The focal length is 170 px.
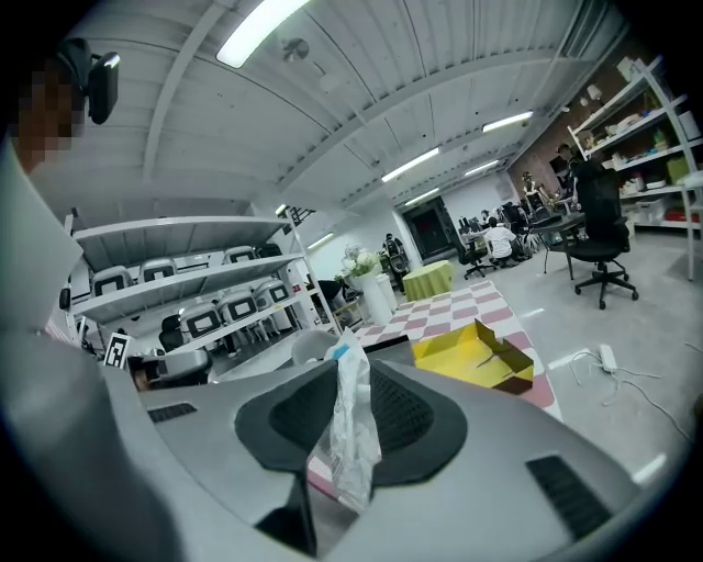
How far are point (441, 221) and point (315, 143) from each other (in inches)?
155.32

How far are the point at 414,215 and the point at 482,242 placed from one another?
2110mm

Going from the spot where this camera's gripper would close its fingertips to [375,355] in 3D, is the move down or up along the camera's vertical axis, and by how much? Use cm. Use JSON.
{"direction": "down", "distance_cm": 13.2}

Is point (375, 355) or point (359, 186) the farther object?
point (359, 186)

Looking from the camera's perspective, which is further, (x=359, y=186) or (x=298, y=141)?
(x=359, y=186)

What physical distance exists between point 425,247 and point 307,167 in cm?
392.9

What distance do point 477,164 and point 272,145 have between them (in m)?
5.308

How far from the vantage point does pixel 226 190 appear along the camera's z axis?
1.882m

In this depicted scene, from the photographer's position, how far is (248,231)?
1554 mm

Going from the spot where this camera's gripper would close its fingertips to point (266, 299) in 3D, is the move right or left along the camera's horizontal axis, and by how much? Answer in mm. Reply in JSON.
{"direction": "left", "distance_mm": 827}

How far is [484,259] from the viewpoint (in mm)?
3265

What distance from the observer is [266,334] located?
12.840 feet

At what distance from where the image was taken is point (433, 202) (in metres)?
4.380

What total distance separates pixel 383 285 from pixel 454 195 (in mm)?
5017

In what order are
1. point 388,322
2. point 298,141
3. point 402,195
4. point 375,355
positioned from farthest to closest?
1. point 402,195
2. point 298,141
3. point 388,322
4. point 375,355

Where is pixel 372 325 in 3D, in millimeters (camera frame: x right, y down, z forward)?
(92, 223, 763)

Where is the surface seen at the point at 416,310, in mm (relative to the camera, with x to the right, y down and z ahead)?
(285, 143, 710)

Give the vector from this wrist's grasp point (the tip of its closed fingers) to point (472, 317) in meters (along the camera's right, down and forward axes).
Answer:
(0.369, 0.067, 0.325)

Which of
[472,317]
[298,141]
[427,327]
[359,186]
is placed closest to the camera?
[472,317]

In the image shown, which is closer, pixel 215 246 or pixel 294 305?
pixel 215 246

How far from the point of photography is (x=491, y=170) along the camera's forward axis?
136.45 inches

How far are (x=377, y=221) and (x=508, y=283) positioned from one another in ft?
11.289

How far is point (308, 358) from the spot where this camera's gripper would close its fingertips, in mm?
890

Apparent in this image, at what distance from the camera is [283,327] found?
4185 mm

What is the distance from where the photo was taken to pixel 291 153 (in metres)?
2.008

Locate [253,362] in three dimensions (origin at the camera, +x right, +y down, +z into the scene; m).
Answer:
(-0.969, 0.819, 1.358)

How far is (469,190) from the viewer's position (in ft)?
12.822
